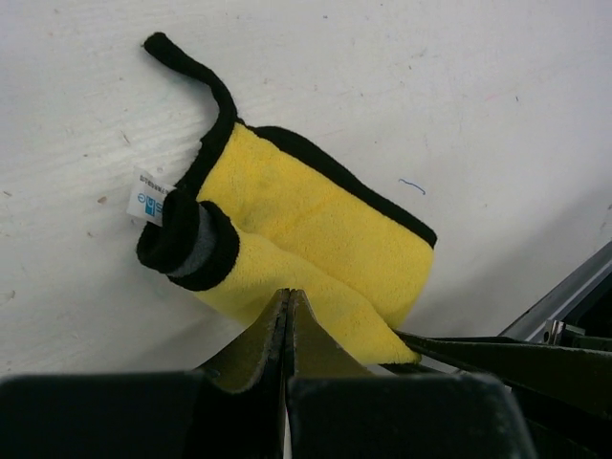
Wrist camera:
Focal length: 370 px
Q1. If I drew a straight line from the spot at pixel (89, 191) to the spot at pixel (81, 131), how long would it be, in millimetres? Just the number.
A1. 26

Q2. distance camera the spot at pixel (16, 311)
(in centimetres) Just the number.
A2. 14.8

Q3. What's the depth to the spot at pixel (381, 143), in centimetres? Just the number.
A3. 23.3

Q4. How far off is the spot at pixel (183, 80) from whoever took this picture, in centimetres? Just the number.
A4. 17.8

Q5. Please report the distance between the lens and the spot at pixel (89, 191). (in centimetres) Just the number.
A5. 16.0

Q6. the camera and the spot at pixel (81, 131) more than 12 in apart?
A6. no

